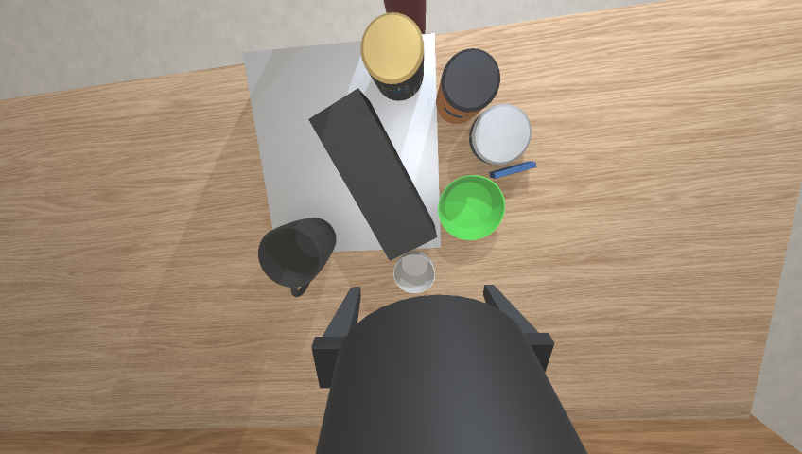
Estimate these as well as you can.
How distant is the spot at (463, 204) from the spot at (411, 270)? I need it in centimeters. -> about 14.4 cm
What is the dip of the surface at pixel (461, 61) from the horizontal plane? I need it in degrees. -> about 1 degree
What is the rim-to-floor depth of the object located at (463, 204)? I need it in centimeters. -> about 2.7 cm
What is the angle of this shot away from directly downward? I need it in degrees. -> about 14 degrees
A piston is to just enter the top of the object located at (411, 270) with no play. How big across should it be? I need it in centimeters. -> about 6.4 cm
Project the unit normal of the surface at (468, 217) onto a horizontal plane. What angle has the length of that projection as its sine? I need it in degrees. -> about 0 degrees
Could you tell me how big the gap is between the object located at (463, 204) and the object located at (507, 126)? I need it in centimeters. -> about 2.2 cm
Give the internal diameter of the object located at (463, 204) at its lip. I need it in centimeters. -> about 9.9 cm
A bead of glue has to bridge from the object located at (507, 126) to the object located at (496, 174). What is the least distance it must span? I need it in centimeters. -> about 0.8 cm
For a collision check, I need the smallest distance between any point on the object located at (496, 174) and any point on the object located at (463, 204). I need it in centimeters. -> about 0.6 cm
